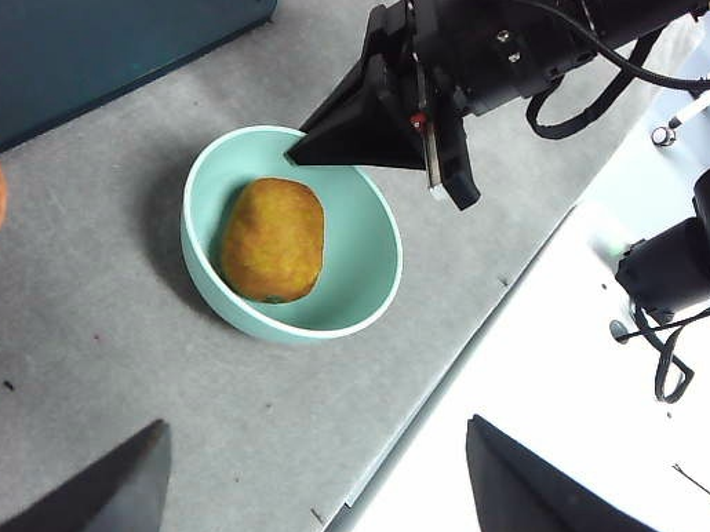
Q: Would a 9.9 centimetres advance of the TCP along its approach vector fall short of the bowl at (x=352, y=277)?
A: Yes.
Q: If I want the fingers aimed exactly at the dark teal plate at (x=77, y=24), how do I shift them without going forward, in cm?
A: 14.1 centimetres to the left and 8.5 centimetres up to line up with the dark teal plate at (x=77, y=24).
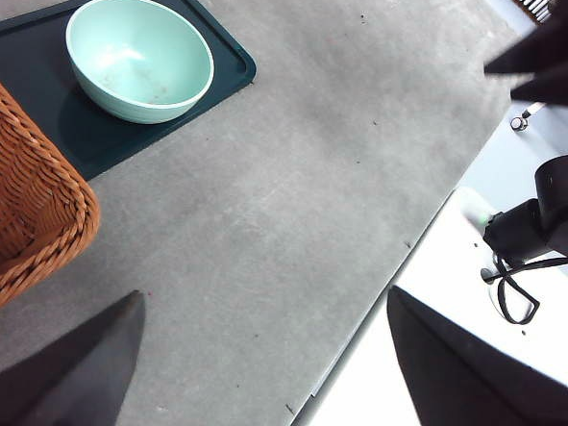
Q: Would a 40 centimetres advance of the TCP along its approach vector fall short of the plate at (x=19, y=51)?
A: No.
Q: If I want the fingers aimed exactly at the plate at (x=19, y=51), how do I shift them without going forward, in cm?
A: 21.8 centimetres to the left and 5.5 centimetres up to line up with the plate at (x=19, y=51).
